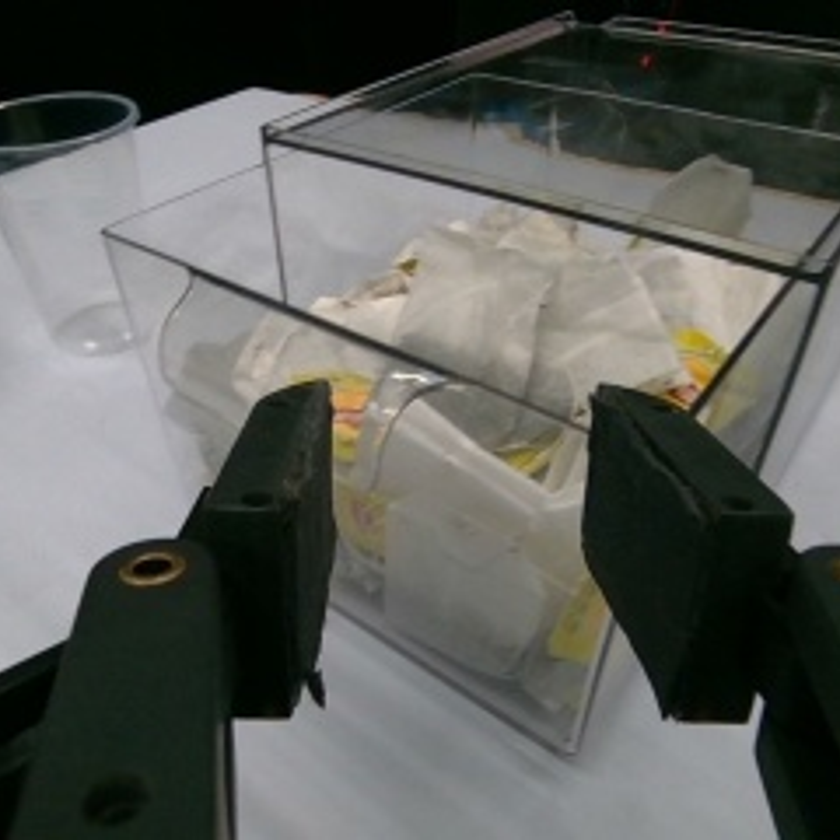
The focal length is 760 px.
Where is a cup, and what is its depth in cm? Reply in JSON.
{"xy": [54, 194], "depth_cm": 28.3}
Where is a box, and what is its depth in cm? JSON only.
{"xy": [533, 351], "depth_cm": 19.4}
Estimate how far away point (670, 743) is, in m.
0.188
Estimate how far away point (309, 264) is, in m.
0.244
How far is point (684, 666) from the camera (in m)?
0.076
